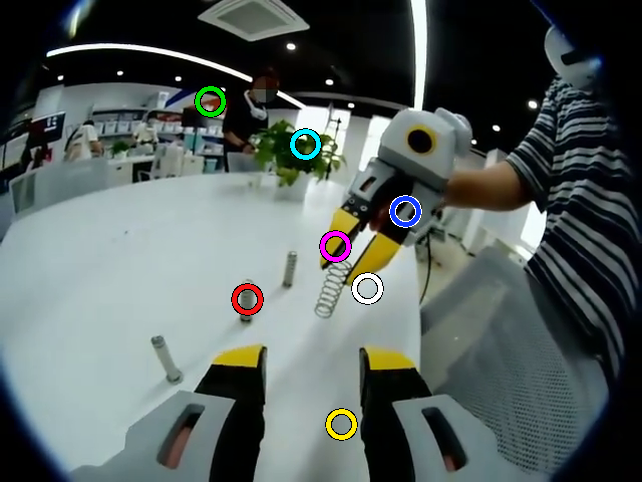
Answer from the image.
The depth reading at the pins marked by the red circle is 22.0 centimetres.
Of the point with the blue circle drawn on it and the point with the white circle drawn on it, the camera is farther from the point with the white circle drawn on it.
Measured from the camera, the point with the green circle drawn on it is 386.3 centimetres away.
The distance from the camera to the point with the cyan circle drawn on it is 76.1 centimetres.
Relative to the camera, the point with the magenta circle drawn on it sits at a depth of 15.4 centimetres.
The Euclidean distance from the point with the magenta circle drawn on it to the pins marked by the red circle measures 12.4 centimetres.
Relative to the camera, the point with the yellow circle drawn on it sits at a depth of 14.0 centimetres.
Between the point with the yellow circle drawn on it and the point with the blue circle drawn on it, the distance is 19.7 centimetres.
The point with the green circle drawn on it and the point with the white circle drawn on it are 584.4 centimetres apart.
